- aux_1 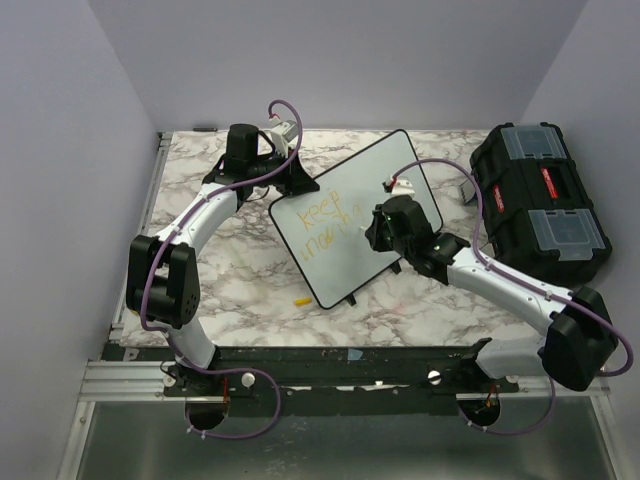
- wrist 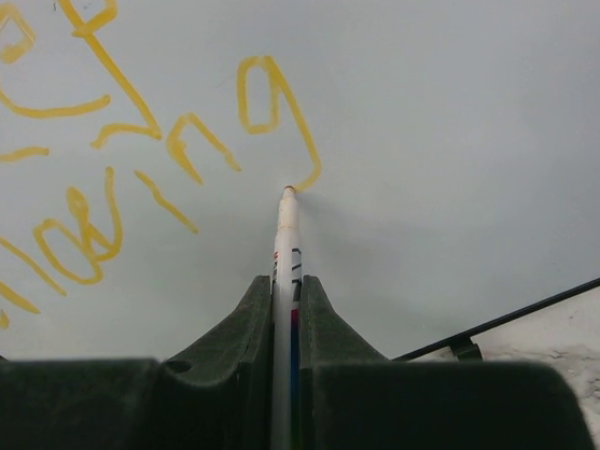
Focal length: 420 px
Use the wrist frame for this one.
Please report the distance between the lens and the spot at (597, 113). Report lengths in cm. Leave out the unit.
16.8
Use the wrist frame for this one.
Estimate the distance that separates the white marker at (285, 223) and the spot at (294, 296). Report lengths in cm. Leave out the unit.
3.8
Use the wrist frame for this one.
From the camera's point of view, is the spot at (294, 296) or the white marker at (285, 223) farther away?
white marker at (285, 223)
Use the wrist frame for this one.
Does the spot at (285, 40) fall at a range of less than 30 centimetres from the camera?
Yes.
